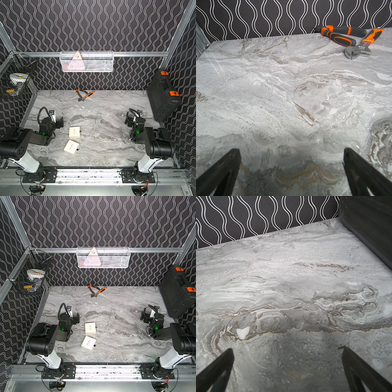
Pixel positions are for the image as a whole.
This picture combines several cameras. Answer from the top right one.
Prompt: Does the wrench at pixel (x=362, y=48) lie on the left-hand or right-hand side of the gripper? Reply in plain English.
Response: The wrench at pixel (x=362, y=48) is positioned to the gripper's right.

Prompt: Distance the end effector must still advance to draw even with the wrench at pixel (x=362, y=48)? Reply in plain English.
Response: To be level with the wrench at pixel (x=362, y=48), the gripper must still advance 241 millimeters.

